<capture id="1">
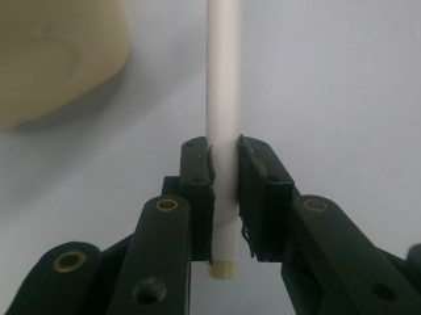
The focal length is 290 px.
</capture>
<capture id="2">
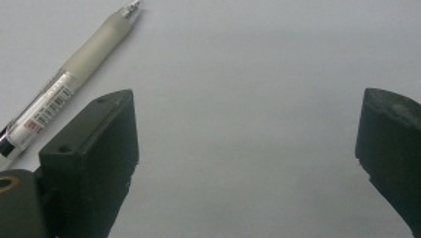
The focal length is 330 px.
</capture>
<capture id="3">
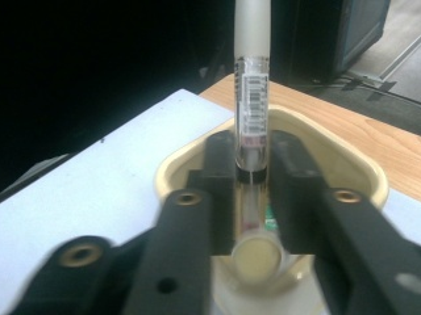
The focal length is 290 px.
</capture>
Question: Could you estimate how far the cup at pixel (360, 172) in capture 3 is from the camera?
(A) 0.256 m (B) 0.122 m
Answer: B

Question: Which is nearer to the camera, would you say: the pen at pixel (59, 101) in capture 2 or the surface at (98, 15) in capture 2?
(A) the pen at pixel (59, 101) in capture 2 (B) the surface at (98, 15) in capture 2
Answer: A

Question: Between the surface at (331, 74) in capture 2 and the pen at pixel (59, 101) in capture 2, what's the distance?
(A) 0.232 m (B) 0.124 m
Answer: B

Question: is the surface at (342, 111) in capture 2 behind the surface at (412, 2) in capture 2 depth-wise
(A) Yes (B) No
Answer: B

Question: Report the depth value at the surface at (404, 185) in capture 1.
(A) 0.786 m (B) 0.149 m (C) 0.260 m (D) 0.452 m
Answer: B

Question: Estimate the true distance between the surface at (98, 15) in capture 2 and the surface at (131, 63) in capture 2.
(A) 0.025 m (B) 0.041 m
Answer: B

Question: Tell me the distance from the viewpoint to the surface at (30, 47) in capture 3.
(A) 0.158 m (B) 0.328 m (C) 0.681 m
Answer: C

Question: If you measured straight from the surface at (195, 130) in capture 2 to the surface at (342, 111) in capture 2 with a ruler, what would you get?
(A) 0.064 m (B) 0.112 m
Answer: A

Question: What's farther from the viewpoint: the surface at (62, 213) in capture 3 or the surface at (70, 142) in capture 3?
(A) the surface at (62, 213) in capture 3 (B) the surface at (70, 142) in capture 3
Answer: B

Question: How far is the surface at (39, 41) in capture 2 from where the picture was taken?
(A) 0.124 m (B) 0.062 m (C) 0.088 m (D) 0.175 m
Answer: D

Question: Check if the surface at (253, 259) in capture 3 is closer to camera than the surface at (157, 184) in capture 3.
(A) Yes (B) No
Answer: A

